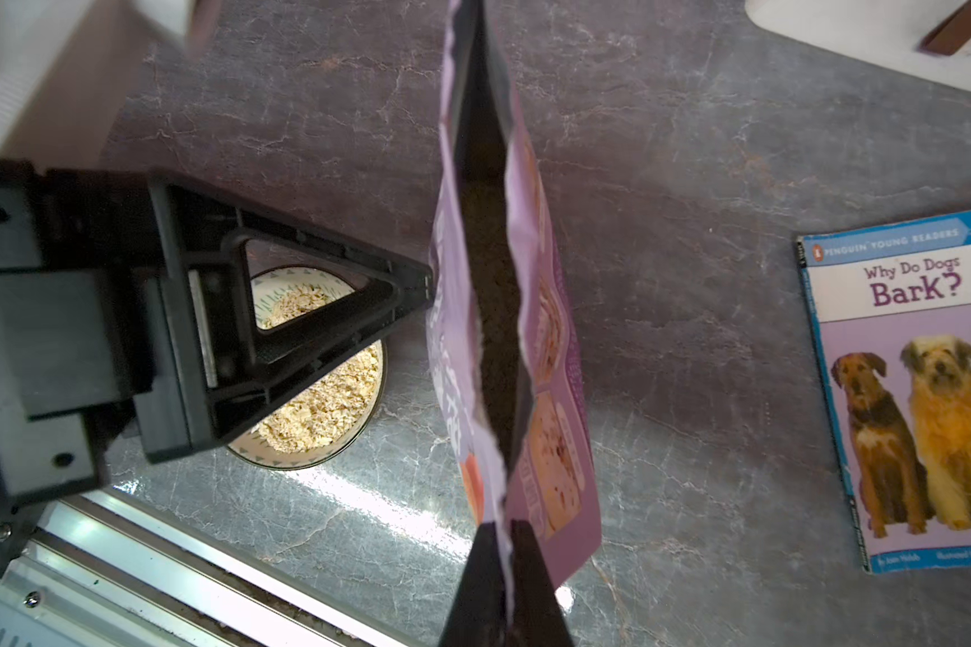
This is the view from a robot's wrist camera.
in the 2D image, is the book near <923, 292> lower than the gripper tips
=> No.
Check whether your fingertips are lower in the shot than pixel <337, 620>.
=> No.
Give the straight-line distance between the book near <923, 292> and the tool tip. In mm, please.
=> 371 mm.
